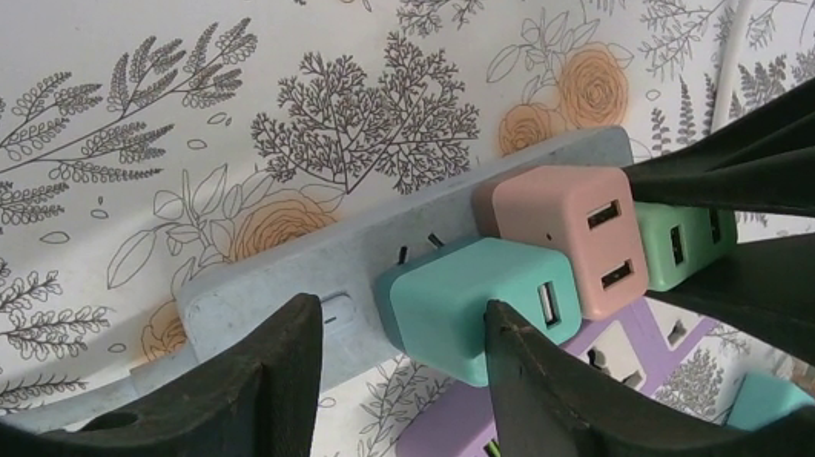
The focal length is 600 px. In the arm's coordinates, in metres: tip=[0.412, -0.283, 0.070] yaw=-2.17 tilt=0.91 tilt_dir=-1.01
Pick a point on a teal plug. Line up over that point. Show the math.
Teal plug: pixel (471, 310)
Spot straight below the gripper: (348, 290)
Offset right in the picture ≈ 0.016 m
Offset up in the picture ≈ 0.000 m
Picture right, in the arm's axes = (cos(yaw), sin(yaw)) = (cos(-2.17), sin(-2.17)) = (-0.564, -0.826)
Picture up, in the arm's axes = (-sin(yaw), cos(yaw)) = (0.826, -0.564)
Move = offset right * picture right + offset up * picture up = 0.016 * (-0.564, -0.826) + 0.000 * (0.826, -0.564) = (-0.009, -0.013) m
Goal = tip + move = (0.412, -0.283) + (-0.009, -0.013) = (0.403, -0.296) m
Distance to move = sqrt((-0.009)^2 + (-0.013)^2) = 0.016 m
Lined up before the move (within 0.02 m)? 0.016 < 0.02, so yes
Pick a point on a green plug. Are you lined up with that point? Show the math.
Green plug: pixel (676, 244)
Spot straight below the gripper: (348, 290)
Offset right in the picture ≈ 0.089 m
Offset up in the picture ≈ 0.013 m
Picture right, in the arm's axes = (cos(yaw), sin(yaw)) = (cos(-2.17), sin(-2.17)) = (-0.564, -0.826)
Picture up, in the arm's axes = (-sin(yaw), cos(yaw)) = (0.826, -0.564)
Move = offset right * picture right + offset up * picture up = 0.089 * (-0.564, -0.826) + 0.013 * (0.826, -0.564) = (-0.039, -0.081) m
Goal = tip + move = (0.412, -0.283) + (-0.039, -0.081) = (0.373, -0.364) m
Distance to move = sqrt((-0.039)^2 + (-0.081)^2) = 0.090 m
Lined up (within 0.02 m)? 0.090 >= 0.02, so no
